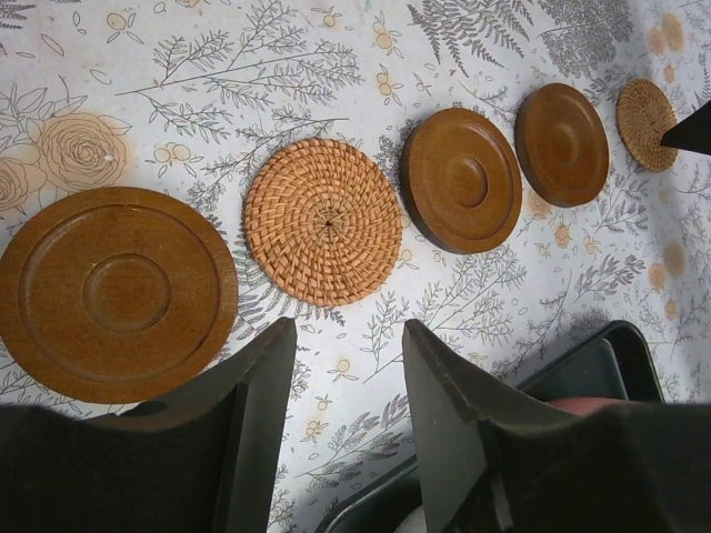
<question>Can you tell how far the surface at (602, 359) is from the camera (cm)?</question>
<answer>about 38.6 centimeters</answer>
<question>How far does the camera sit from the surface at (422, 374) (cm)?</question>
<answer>about 11.0 centimeters</answer>
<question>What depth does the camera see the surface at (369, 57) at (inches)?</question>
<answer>about 12.0 inches</answer>
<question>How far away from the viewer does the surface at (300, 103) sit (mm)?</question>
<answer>about 278 millimeters</answer>
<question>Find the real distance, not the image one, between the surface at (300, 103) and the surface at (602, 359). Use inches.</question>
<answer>about 13.2 inches</answer>
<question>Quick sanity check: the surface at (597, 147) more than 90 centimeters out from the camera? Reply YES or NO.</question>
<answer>NO</answer>
